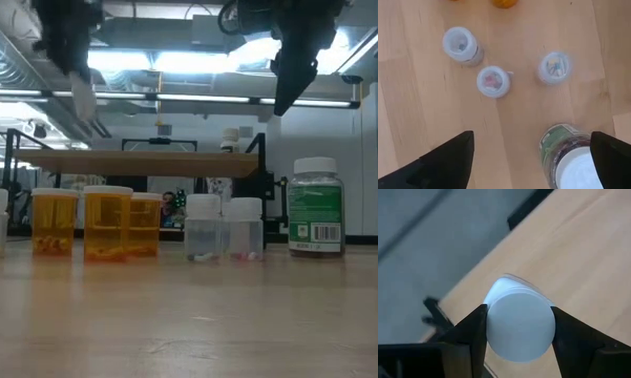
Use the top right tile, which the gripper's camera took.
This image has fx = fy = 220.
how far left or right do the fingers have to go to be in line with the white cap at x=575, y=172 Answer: Approximately 3.5 cm right.
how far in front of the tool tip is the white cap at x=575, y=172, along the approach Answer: The white cap at x=575, y=172 is 4.0 cm ahead.
